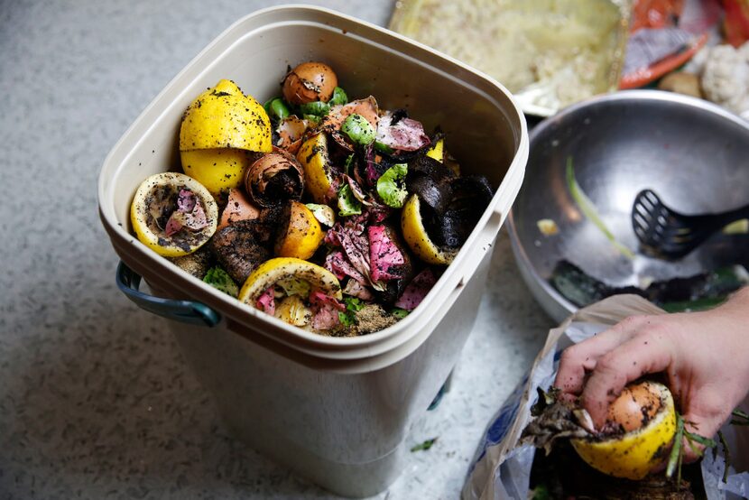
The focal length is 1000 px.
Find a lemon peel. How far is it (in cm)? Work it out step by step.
Position in the image: (633, 444)
Edge pixels: (592, 467), (675, 420)
Apparent span = sqrt((675 - 592)^2 + (467 - 420)^2) = 95 px
Actual span: about 6.7 cm
Depth = focal length * actual span / apparent span = 1000 * 6.7 / 95 = 70.5 cm
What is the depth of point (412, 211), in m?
0.730
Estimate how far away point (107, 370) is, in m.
0.946
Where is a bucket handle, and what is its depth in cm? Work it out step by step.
Position in the image: (164, 304)
Edge pixels: (116, 279), (217, 324)
Apparent span = sqrt((217 - 116)^2 + (324 - 279)^2) = 111 px
Actual span: about 7.4 cm
Depth = focal length * actual span / apparent span = 1000 * 7.4 / 111 = 66.7 cm
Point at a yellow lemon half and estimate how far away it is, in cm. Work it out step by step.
Position in the image: (222, 135)
Edge pixels: (205, 185), (239, 89)
Apparent span = sqrt((239 - 205)^2 + (185 - 89)^2) = 102 px
Actual span: about 7.6 cm
Depth = focal length * actual span / apparent span = 1000 * 7.6 / 102 = 74.5 cm
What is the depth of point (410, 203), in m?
0.735
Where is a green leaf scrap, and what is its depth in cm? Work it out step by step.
Position in the image: (393, 186)
Edge pixels: (390, 206), (397, 163)
Apparent span = sqrt((397 - 390)^2 + (206 - 163)^2) = 44 px
Actual span: about 3.2 cm
Depth = focal length * actual span / apparent span = 1000 * 3.2 / 44 = 72.7 cm
